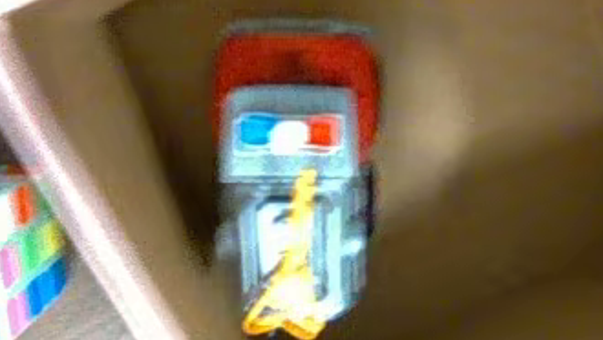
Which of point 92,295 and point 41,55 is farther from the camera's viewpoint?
point 92,295

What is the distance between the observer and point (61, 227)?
0.272 metres

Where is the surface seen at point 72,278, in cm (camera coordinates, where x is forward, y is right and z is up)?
(27.9, -10.4, -5.0)

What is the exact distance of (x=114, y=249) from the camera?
178mm

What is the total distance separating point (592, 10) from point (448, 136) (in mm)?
78

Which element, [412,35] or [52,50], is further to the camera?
[412,35]

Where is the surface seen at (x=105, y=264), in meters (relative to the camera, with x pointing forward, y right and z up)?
(0.180, -0.058, -0.028)

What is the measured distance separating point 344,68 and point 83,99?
8.7cm

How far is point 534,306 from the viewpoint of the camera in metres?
0.250

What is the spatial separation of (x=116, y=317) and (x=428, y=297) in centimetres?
14.7

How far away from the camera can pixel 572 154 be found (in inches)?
9.98

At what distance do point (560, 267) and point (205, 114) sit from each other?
6.91 inches

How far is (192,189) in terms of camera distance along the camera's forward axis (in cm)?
26.4

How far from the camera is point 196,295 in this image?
0.216m

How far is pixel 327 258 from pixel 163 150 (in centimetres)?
9.9

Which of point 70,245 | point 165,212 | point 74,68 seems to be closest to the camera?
point 74,68

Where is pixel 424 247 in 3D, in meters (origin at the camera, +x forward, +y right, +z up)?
(0.267, 0.057, -0.036)

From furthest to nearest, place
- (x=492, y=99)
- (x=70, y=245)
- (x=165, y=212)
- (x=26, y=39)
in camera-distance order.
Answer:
(x=70, y=245)
(x=492, y=99)
(x=165, y=212)
(x=26, y=39)

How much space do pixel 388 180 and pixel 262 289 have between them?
91 millimetres

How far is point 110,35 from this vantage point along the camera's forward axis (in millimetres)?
250

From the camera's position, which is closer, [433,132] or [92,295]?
[433,132]

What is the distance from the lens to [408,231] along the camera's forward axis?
265 mm

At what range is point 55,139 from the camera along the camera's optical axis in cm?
17.0
